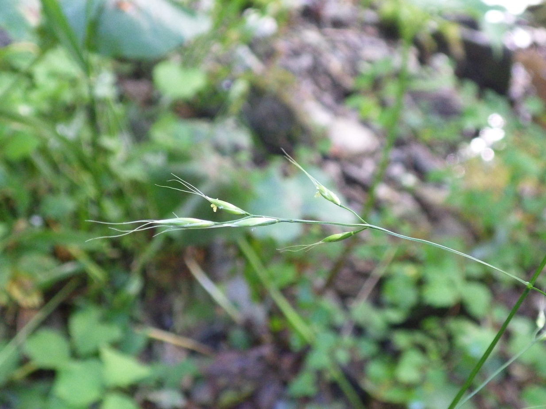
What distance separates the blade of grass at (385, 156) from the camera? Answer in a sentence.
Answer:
The blade of grass at (385, 156) sits about 18.0 inches away.
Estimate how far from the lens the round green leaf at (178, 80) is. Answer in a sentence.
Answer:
I'd estimate 19.7 inches.
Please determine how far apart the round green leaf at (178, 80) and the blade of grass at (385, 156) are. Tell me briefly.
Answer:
Best guess: 6.8 inches.
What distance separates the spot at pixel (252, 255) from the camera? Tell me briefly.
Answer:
Depth: 18.7 inches.
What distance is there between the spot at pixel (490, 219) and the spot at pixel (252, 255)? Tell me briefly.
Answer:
Roughly 7.7 inches in a straight line.
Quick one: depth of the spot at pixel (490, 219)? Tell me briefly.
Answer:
Around 20.1 inches.
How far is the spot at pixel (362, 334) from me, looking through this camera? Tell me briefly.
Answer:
About 19.2 inches.
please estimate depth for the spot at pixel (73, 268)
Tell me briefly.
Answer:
Depth: 17.1 inches.
